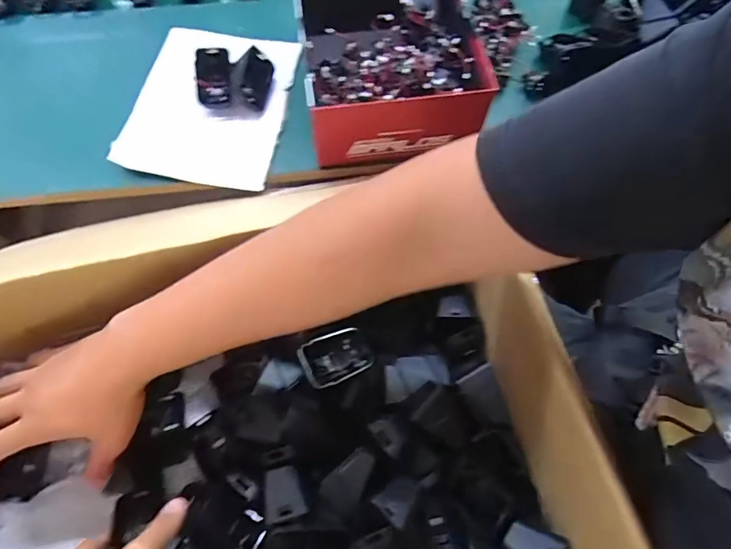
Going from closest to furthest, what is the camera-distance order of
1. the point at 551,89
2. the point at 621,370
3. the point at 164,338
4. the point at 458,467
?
the point at 164,338
the point at 458,467
the point at 621,370
the point at 551,89

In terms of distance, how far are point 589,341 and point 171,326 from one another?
1.573ft

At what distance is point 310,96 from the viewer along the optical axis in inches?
16.83

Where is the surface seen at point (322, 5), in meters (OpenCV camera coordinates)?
(-0.054, -0.335, 0.549)

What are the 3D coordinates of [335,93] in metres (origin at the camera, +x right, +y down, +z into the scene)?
(-0.034, -0.201, 0.490)

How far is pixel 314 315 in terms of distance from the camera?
31.8cm

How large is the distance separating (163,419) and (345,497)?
8.09 inches

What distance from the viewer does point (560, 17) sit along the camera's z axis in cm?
63.4

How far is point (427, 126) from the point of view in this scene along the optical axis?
1.528ft

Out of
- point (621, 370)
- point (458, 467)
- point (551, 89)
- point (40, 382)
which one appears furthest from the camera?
point (551, 89)

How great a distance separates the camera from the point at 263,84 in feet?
1.735

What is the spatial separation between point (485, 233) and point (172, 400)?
1.219 feet

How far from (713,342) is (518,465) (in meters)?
0.197

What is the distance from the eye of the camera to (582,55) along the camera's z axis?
19.57 inches

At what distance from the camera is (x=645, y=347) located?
46.5 centimetres

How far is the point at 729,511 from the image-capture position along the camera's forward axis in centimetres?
25.7

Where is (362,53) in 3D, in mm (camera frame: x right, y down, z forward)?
(-4, -270, 540)

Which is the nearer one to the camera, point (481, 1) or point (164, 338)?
point (164, 338)

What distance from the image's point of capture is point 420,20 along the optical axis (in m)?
0.519

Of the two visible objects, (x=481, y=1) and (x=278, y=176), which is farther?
(x=481, y=1)

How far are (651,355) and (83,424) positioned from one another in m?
0.528

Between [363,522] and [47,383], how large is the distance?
0.940 feet
